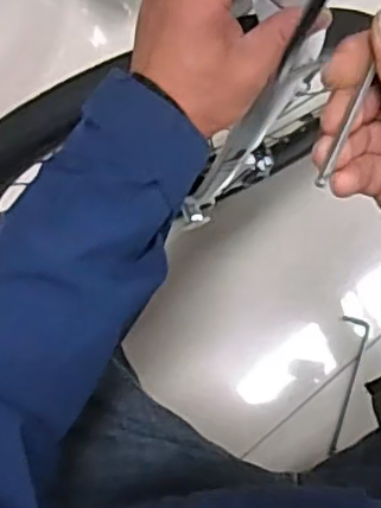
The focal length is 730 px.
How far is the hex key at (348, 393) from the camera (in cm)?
91.2
